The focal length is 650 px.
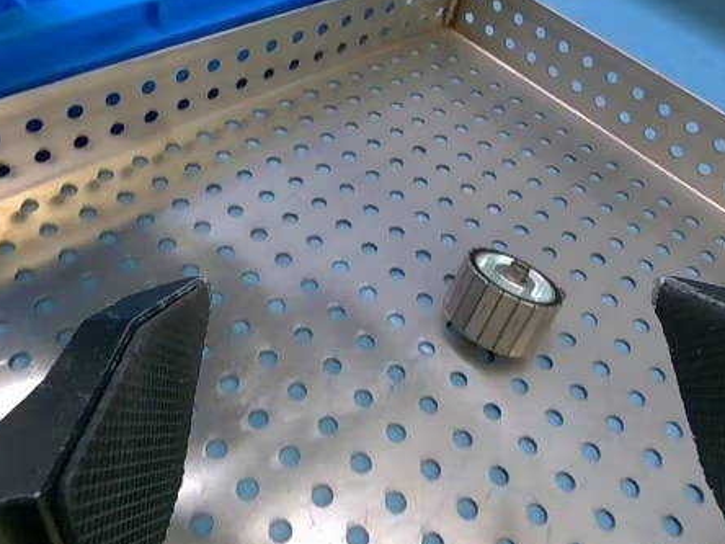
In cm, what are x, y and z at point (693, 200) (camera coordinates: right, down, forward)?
(15.7, -3.4, 30.5)

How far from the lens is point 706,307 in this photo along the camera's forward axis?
87 millimetres

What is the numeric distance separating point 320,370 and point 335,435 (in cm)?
2.3

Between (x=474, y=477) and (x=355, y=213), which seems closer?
(x=474, y=477)

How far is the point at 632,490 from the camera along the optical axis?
20.8 cm

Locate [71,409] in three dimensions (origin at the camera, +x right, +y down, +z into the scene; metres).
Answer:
(-0.029, 0.014, 0.065)

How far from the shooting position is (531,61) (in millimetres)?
342

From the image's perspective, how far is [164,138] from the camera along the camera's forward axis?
264 mm

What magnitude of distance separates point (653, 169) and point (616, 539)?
0.191 meters

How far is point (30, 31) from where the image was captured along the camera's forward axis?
0.206 meters

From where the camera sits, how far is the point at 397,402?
0.693ft

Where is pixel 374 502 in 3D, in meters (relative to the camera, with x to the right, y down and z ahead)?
(0.004, 0.066, 0.190)

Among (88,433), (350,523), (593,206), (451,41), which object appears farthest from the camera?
(451,41)

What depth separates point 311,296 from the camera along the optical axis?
9.10 inches

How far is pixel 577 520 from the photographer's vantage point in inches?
7.76

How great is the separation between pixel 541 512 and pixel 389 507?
4.6 cm

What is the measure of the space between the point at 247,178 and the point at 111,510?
207 millimetres

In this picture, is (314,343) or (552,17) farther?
(552,17)

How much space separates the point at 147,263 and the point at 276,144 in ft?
0.268

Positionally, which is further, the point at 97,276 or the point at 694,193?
the point at 694,193

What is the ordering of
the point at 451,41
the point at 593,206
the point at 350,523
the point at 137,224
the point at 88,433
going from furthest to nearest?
the point at 451,41, the point at 593,206, the point at 137,224, the point at 350,523, the point at 88,433

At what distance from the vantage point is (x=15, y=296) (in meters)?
0.211

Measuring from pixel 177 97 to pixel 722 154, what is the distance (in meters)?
0.247
